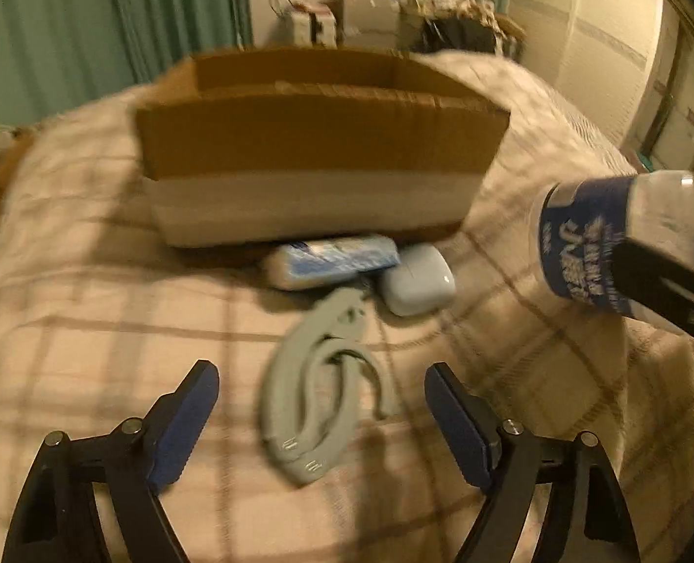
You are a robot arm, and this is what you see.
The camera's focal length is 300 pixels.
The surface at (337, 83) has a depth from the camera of 260 millimeters.
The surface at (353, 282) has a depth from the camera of 171 millimeters.
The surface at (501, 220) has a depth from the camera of 194 millimeters.
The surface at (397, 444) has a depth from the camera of 120 millimeters.
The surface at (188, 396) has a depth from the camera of 78 millimeters.
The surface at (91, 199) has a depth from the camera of 164 millimeters.
